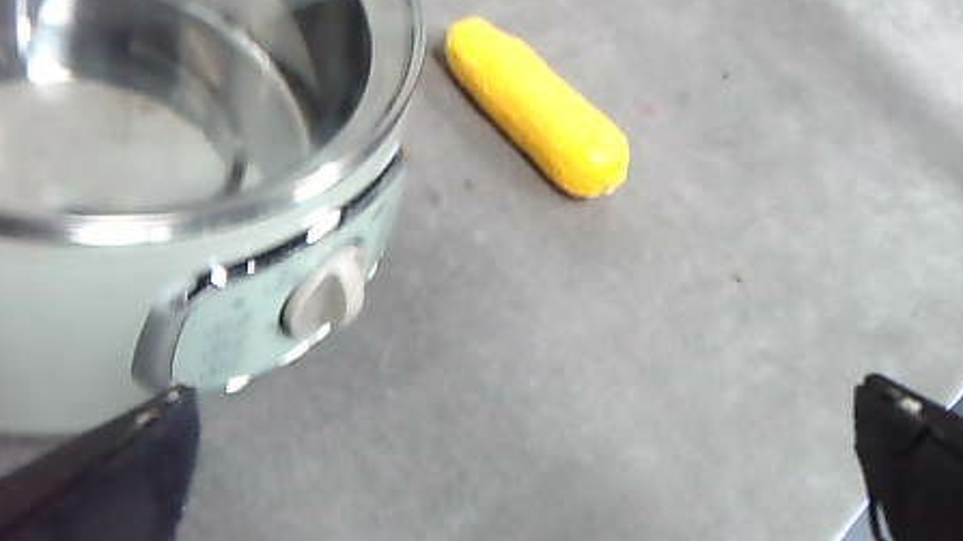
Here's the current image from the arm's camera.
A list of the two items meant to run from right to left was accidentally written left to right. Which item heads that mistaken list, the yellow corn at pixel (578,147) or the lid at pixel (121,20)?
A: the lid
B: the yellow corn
A
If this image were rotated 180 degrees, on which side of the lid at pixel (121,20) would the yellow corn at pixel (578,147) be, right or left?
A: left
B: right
A
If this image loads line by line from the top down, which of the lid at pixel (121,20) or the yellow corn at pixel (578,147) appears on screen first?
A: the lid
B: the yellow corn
A
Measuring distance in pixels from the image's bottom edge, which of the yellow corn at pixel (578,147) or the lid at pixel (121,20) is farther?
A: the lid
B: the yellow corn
A
